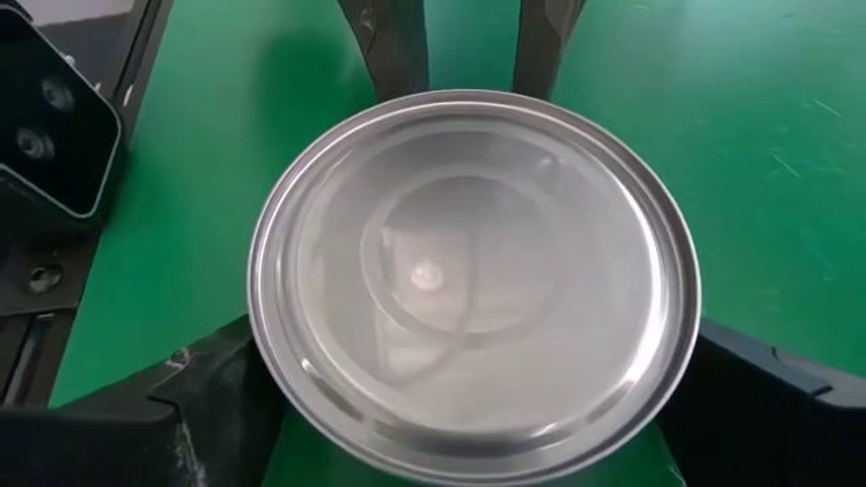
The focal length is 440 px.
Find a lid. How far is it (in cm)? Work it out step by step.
Position in the image: (476, 288)
Edges: (249, 288), (698, 288)
Apparent span = 698 - 249 = 449 px
Actual span ~ 8.3 cm
Distance = focal length * actual span / apparent span = 440 * 8.3 / 449 = 8.1 cm
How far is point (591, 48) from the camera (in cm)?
14.5
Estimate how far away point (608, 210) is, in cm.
8.6
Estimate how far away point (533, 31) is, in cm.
10.4
